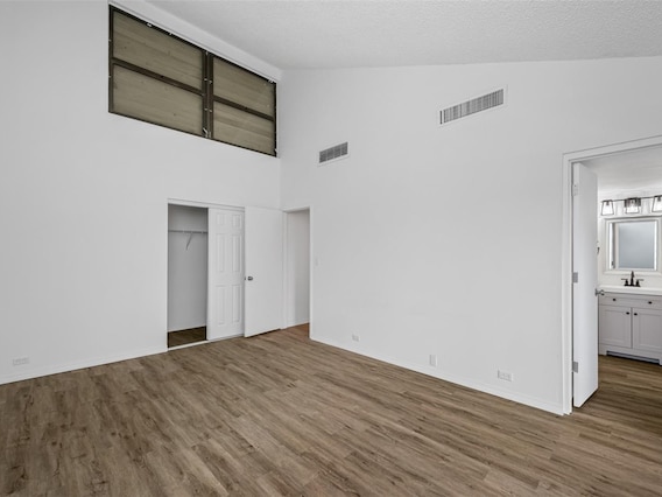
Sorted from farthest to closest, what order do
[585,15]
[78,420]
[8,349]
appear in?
[8,349]
[78,420]
[585,15]

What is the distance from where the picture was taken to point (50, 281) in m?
3.65

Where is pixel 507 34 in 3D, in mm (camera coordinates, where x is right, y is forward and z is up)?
(1375, 2505, 1667)

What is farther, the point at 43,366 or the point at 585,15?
the point at 43,366

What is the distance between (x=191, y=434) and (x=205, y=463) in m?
0.42

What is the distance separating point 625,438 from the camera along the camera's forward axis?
2.37m

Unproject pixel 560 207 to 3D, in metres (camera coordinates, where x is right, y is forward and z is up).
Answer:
(1.96, 2.76, 0.36)

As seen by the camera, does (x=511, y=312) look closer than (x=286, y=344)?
Yes

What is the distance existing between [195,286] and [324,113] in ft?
12.0

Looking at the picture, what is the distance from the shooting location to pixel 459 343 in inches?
132

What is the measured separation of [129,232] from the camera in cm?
418

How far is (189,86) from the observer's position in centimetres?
483

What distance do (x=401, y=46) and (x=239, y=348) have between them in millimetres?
4261

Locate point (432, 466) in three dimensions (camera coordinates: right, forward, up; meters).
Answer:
(0.65, 2.06, -1.39)

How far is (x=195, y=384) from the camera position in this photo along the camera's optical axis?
3.38 metres

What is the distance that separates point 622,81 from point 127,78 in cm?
532

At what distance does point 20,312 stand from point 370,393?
3810mm

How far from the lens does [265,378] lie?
3532mm

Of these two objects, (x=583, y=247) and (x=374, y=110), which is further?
(x=374, y=110)

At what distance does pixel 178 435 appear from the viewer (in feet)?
7.97

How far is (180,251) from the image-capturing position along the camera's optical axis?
5520 mm

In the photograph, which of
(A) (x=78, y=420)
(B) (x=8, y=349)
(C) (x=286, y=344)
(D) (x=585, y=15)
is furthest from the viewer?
(C) (x=286, y=344)

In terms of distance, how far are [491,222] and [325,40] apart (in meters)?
2.82
